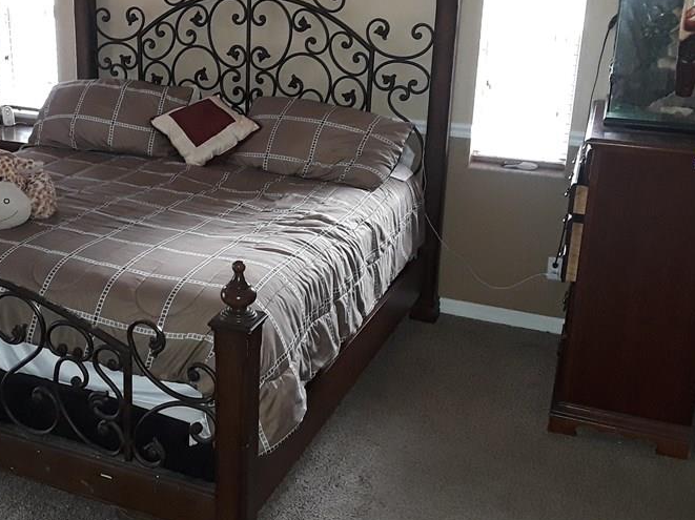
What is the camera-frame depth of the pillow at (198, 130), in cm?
428.4
